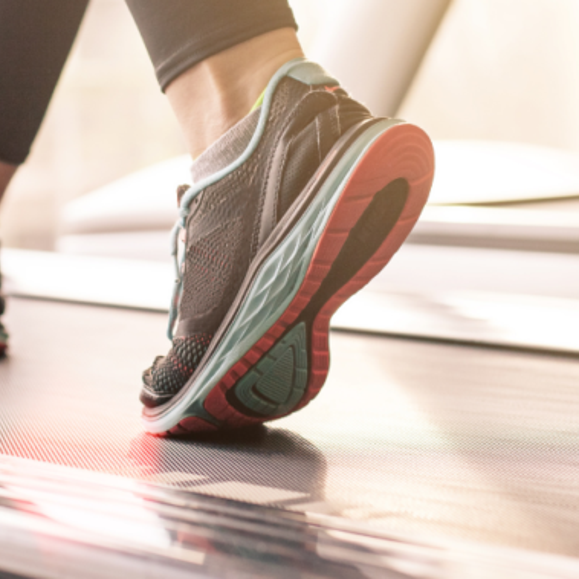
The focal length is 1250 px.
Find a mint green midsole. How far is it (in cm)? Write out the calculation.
Position in the image: (269, 287)
Opposite edges: (167, 430), (385, 119)
Size in pixels = √((385 - 167)² + (430 - 119)²) = 380 px
Physical size ≈ 21.4 cm
Depth = focal length · physical size / size in pixels = 1250 · 21.4 / 380 = 70.4 cm
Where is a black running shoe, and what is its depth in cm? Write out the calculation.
Position in the image: (280, 249)
Opposite edges: (176, 434), (355, 103)
Size in pixels = √((355 - 176)² + (434 - 103)²) = 376 px
Physical size ≈ 21.6 cm
Depth = focal length · physical size / size in pixels = 1250 · 21.6 / 376 = 71.8 cm
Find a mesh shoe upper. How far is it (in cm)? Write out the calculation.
Position in the image: (245, 216)
Opposite edges: (142, 401), (320, 84)
Size in pixels = √((320 - 142)² + (401 - 84)²) = 364 px
Physical size ≈ 21.3 cm
Depth = focal length · physical size / size in pixels = 1250 · 21.3 / 364 = 73.1 cm
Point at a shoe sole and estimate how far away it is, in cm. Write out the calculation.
Position in the image: (306, 287)
Opposite edges: (193, 433), (422, 132)
Size in pixels = √((422 - 193)² + (433 - 132)²) = 378 px
Physical size ≈ 21.2 cm
Depth = focal length · physical size / size in pixels = 1250 · 21.2 / 378 = 70.1 cm
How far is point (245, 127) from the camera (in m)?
0.74
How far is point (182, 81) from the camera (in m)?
0.76
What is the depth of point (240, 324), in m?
0.71
